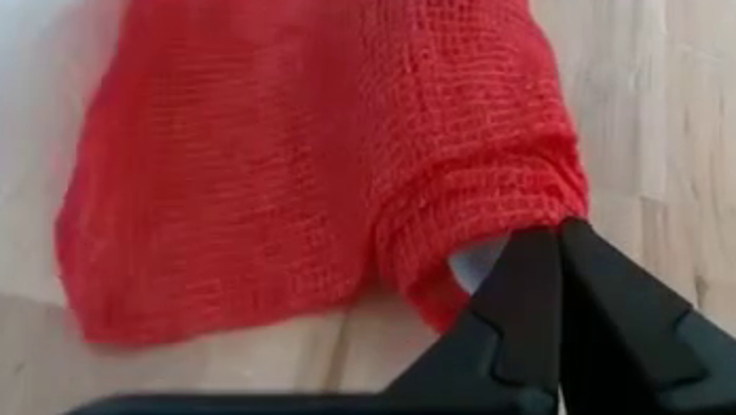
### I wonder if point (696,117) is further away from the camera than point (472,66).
yes

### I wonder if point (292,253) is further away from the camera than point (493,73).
yes

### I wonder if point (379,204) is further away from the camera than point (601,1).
no

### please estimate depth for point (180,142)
15.2 cm

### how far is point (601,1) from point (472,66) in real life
9.7 cm

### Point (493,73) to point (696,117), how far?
8.5 cm

